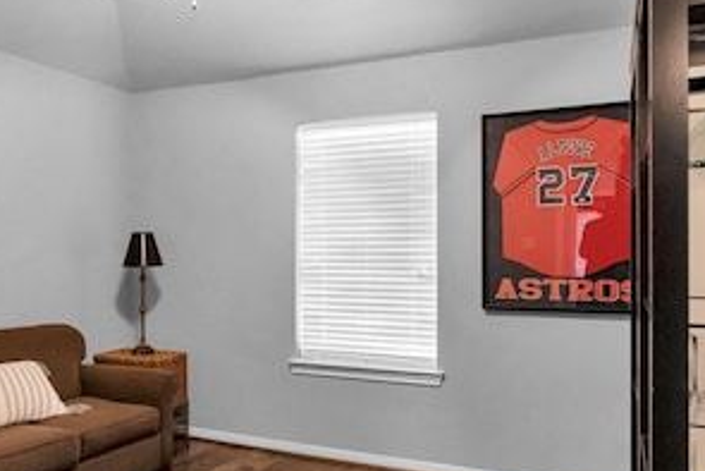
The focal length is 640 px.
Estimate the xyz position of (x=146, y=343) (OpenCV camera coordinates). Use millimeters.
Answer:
(-1518, 794, 4635)

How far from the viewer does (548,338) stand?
3597 millimetres

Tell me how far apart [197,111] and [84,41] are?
0.86 m

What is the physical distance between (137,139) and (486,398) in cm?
310

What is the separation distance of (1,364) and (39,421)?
1.28 feet

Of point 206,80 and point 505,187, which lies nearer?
point 505,187

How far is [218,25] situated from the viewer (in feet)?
13.1

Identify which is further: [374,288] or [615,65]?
[374,288]

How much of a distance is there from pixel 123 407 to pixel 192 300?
1149 mm

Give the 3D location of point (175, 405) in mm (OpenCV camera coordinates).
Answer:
(-1133, 1085, 4018)

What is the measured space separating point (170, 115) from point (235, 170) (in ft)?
2.29

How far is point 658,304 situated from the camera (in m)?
1.18

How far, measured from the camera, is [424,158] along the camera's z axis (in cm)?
398

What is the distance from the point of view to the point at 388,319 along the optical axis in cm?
409

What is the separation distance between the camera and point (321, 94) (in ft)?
13.8

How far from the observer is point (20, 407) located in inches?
125

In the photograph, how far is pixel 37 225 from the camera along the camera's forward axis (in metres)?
4.04

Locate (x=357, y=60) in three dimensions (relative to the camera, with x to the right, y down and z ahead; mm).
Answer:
(22, -1098, 4069)

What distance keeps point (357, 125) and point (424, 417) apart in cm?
187

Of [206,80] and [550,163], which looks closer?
[550,163]

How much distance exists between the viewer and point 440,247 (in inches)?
152
